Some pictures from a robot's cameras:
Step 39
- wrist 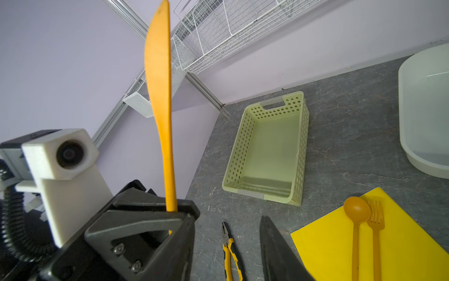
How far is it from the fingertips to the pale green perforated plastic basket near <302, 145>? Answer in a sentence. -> The pale green perforated plastic basket near <302, 145> is 36.8 cm away.
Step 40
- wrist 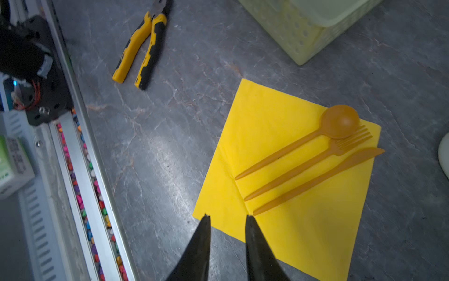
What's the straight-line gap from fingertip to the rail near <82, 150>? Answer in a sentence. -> That's about 27.6 cm.
